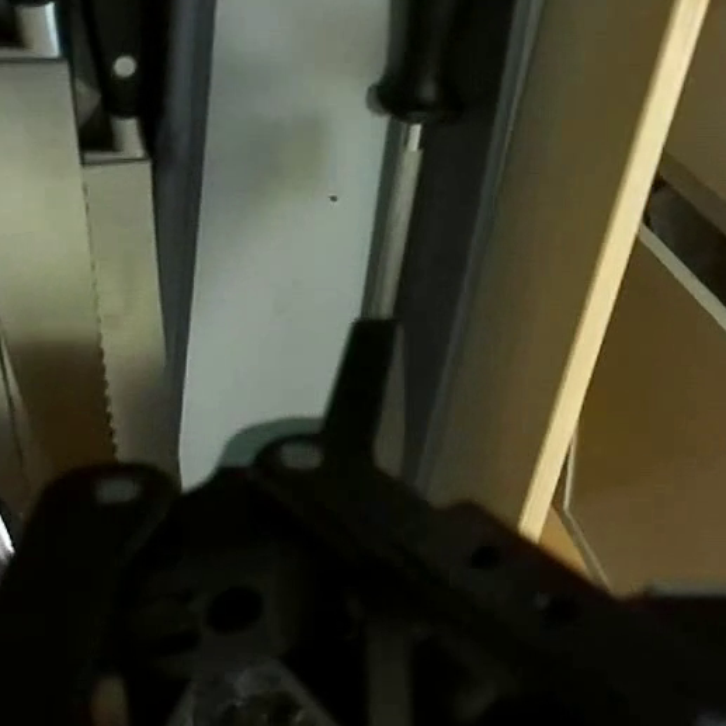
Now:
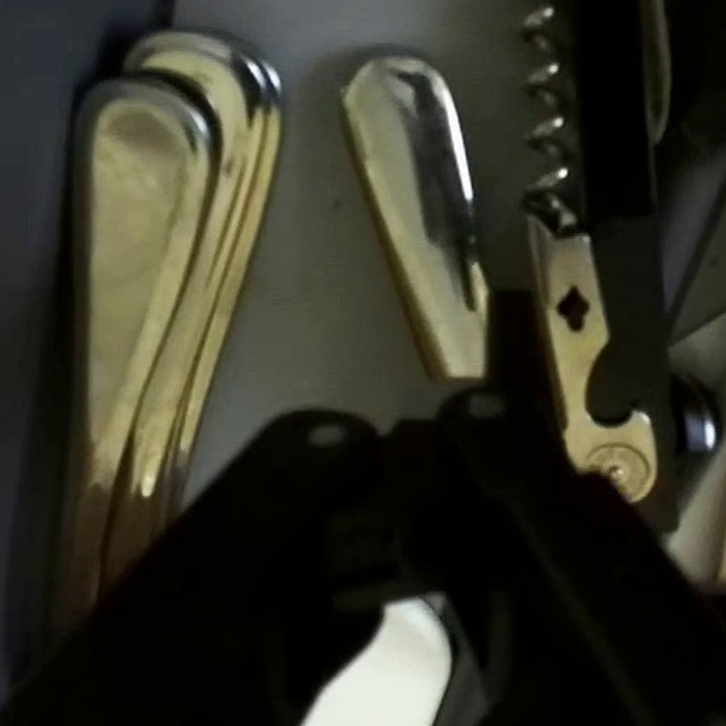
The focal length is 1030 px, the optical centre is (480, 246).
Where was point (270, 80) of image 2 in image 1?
out of view
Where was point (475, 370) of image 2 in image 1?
out of view
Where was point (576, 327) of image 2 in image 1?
out of view
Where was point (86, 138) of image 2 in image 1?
out of view
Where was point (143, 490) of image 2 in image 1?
out of view
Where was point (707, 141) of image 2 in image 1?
out of view
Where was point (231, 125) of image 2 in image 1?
out of view
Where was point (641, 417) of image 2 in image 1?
out of view
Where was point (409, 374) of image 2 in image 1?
out of view
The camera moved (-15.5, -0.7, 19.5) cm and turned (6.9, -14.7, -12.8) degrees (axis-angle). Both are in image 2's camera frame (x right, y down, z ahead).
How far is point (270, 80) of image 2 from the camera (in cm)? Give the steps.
In image 1: out of view, so can't triangulate
Depth by eye ≈ 17.9 cm
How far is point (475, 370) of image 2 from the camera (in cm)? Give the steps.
In image 1: out of view, so can't triangulate
Depth by eye ≈ 20.1 cm
